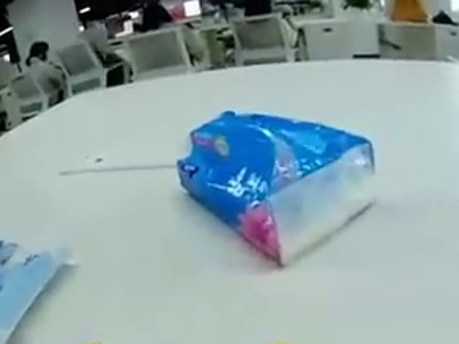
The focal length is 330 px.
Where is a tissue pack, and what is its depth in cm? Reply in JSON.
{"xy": [283, 179], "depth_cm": 19.1}
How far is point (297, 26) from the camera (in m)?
2.77
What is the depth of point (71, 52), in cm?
282.7
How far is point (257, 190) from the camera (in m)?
0.21
